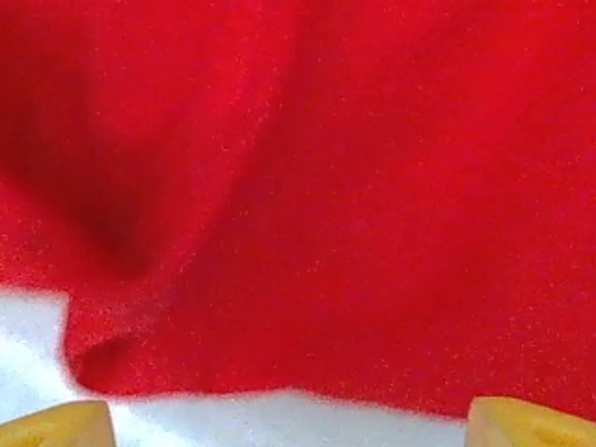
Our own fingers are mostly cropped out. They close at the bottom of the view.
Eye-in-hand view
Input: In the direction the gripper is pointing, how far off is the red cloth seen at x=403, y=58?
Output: It's 9.9 cm.
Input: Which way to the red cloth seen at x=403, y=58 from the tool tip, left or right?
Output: Pretty sure it's right.
